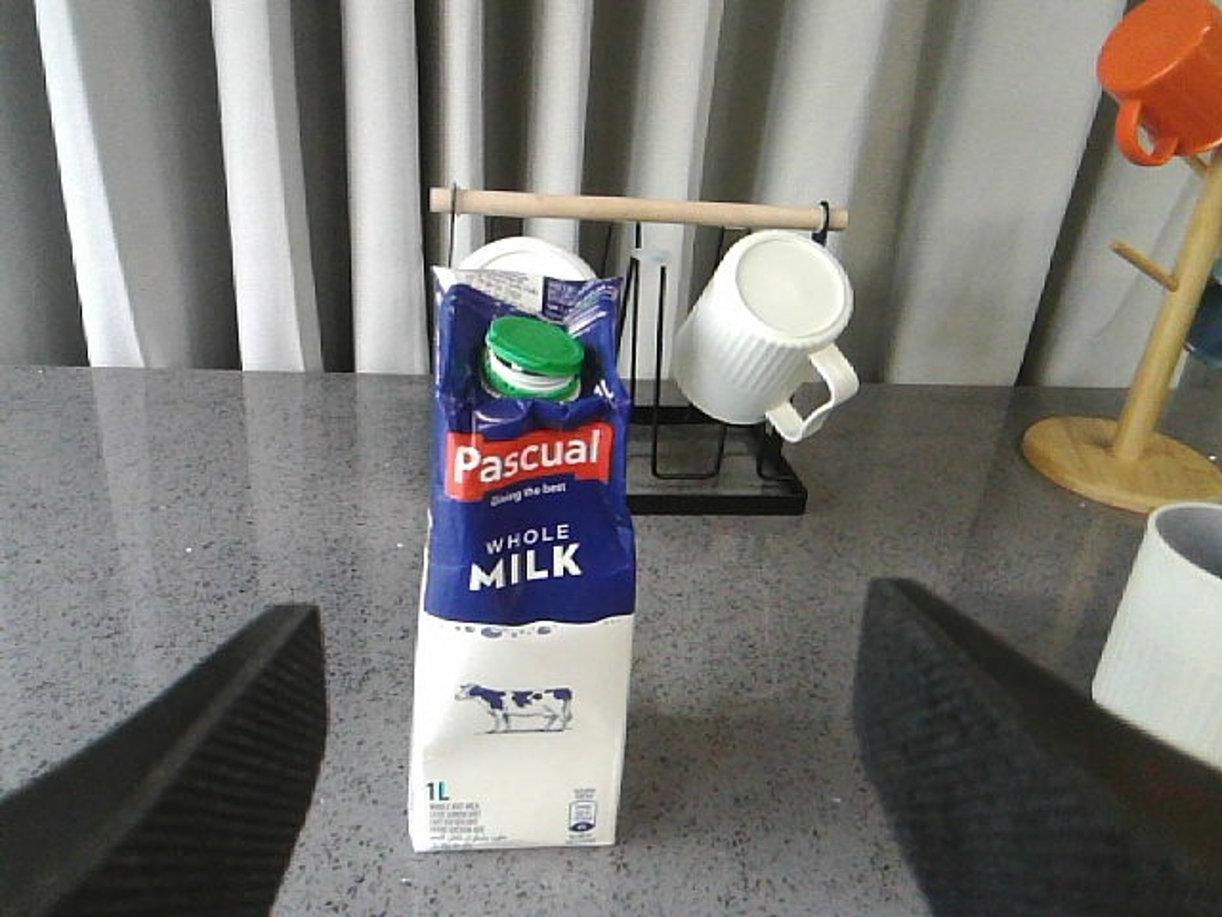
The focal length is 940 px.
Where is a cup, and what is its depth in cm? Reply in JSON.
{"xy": [766, 323], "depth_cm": 49.6}
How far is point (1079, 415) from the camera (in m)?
0.764
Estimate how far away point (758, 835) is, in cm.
36.3
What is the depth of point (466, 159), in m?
0.650
